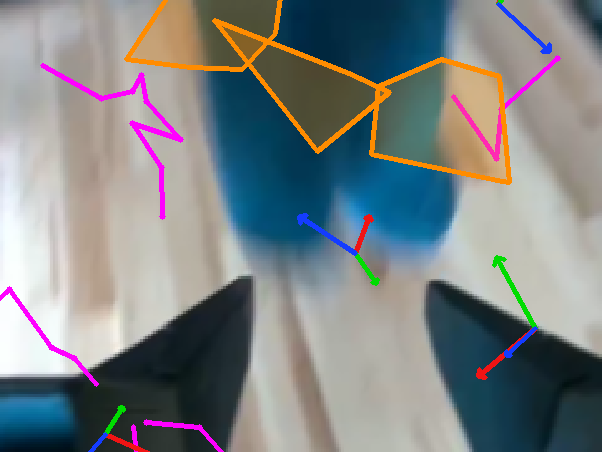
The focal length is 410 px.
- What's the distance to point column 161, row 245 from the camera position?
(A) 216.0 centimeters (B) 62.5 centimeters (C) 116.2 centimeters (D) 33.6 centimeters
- (D)
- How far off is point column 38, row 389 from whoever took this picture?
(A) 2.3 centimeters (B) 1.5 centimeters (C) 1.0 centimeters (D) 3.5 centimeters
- (D)
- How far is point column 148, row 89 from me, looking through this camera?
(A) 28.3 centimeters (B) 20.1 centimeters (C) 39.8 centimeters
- (C)
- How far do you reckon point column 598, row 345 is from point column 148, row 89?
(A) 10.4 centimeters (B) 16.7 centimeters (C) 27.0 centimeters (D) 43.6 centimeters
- (D)
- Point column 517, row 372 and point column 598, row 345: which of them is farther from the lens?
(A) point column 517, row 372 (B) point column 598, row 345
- (B)
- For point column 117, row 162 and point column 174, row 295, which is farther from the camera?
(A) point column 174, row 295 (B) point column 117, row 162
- (B)
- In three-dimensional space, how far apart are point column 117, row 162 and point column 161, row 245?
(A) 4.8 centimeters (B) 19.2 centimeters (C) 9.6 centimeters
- (C)
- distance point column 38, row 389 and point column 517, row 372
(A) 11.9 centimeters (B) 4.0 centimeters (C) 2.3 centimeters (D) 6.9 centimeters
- (D)
